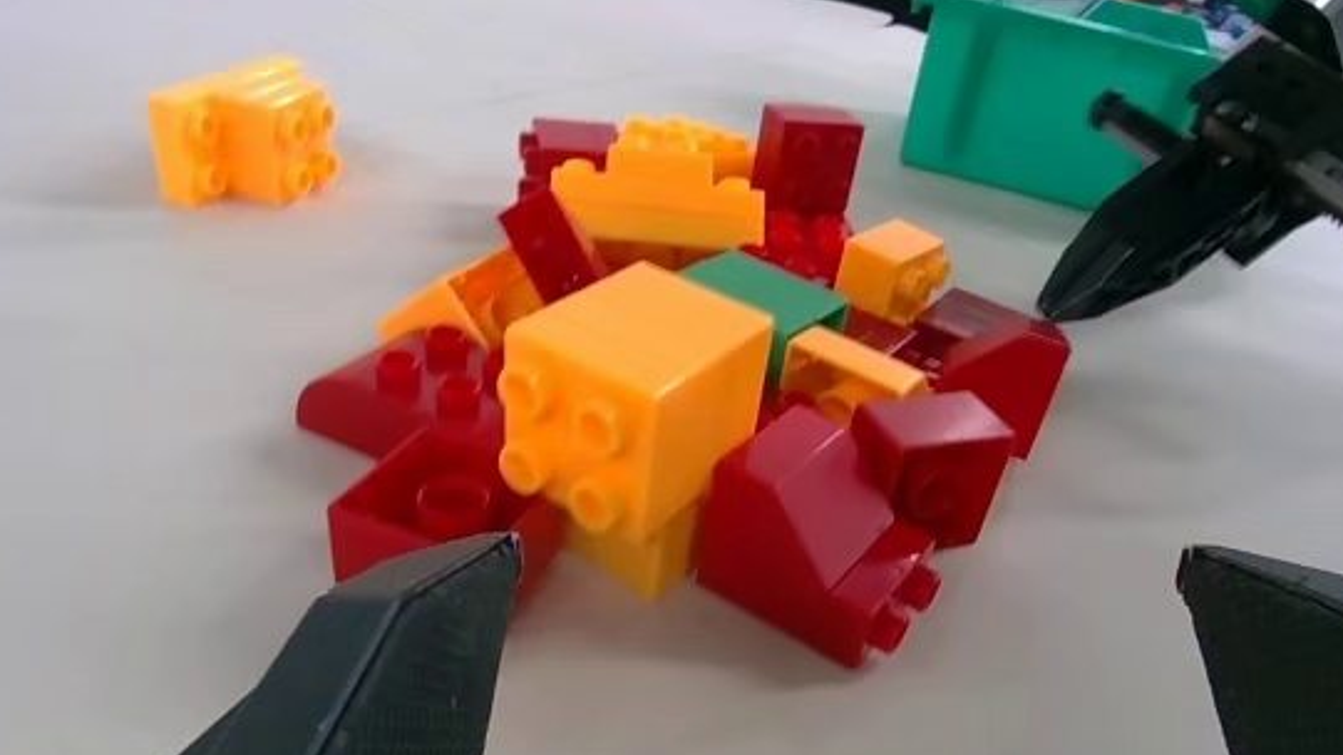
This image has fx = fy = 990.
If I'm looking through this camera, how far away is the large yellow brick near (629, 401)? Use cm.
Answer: I'd estimate 16.4 cm.
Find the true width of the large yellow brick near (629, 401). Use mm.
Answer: I'd put it at 46 mm.
